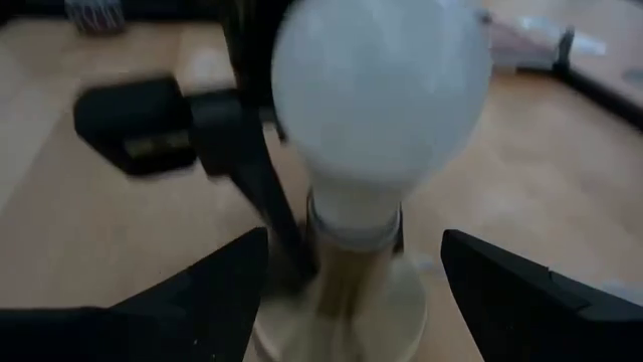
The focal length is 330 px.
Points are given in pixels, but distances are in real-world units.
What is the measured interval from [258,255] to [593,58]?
70.9 centimetres

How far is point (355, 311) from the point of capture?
165mm

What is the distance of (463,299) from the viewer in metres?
0.093

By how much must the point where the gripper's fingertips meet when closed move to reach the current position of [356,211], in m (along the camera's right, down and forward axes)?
(0.001, -0.009, 0.004)

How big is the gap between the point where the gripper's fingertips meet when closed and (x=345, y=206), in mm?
11

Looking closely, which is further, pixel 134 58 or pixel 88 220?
pixel 134 58

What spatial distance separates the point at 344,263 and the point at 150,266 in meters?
0.120

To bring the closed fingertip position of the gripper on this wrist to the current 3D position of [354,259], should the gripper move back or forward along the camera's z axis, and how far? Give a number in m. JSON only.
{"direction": "forward", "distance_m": 0.028}

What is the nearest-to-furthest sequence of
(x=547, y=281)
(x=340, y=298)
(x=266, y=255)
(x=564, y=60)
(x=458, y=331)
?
(x=547, y=281) → (x=266, y=255) → (x=340, y=298) → (x=458, y=331) → (x=564, y=60)

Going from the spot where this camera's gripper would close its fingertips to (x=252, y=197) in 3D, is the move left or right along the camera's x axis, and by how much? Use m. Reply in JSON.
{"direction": "left", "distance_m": 0.042}

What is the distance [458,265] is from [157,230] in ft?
0.601

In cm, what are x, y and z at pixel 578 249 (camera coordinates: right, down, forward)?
(18.5, 4.9, 23.5)

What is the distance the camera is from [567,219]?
0.257 metres

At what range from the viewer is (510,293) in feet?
0.237

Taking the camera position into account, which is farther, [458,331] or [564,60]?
[564,60]

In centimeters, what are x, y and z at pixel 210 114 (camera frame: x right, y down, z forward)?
(-4.6, -2.8, 13.5)

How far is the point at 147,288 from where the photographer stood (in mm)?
180

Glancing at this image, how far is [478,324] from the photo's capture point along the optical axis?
86mm

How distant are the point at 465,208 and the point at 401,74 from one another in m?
0.206

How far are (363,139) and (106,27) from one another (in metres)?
0.455

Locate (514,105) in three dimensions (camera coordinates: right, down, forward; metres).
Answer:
(0.232, -0.093, 0.393)

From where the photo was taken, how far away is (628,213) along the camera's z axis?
0.889 ft

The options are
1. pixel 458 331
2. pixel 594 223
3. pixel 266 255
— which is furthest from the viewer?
pixel 594 223

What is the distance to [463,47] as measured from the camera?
3.05 inches

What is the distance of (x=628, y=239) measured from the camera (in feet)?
0.815

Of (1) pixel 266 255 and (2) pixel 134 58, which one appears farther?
(2) pixel 134 58

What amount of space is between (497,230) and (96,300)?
259mm
